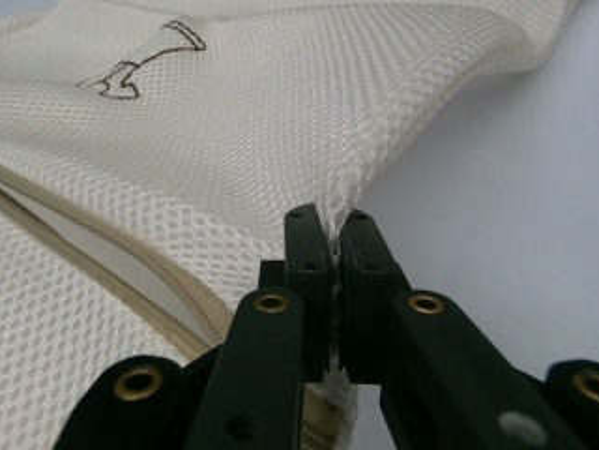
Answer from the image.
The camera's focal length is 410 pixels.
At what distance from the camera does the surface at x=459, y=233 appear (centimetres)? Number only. 18.5
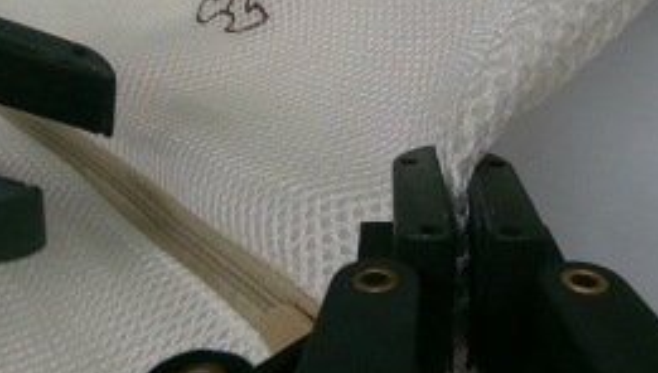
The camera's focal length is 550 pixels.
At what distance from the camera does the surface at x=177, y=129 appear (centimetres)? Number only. 20.5
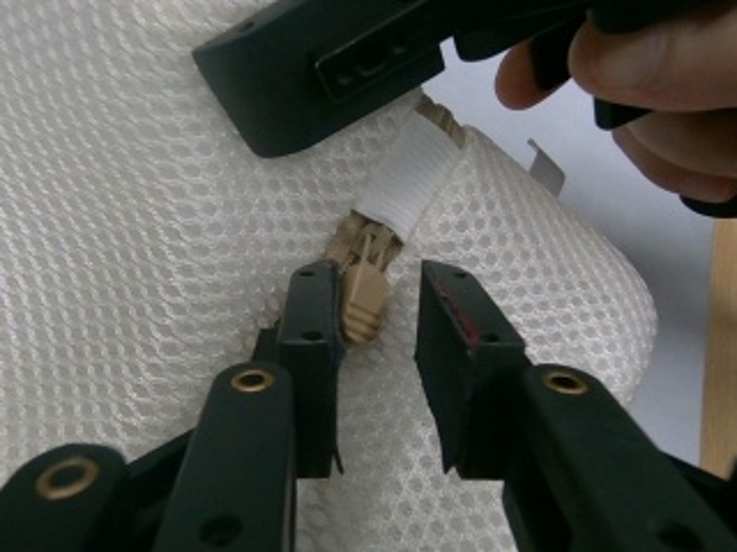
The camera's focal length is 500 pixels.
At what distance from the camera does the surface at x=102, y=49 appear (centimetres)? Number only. 10.5
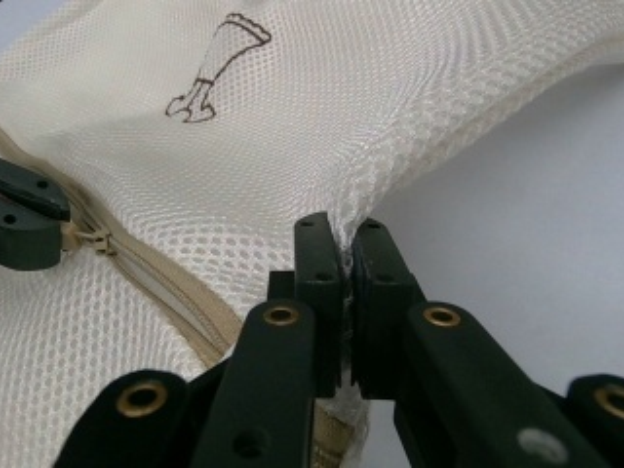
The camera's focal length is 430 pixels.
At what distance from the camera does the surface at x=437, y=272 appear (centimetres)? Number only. 16.2
